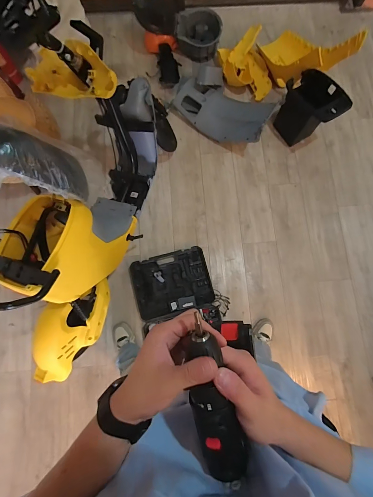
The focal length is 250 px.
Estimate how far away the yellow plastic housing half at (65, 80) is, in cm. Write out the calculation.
Edge pixels: (25, 74), (116, 75)
Real size ≈ 30.1 cm
Size in pixels = √((116 − 25)² + (75 − 74)²) = 91 px
Depth = focal length × real size ÷ size in pixels = 250 × 30.1 ÷ 91 = 82.7 cm
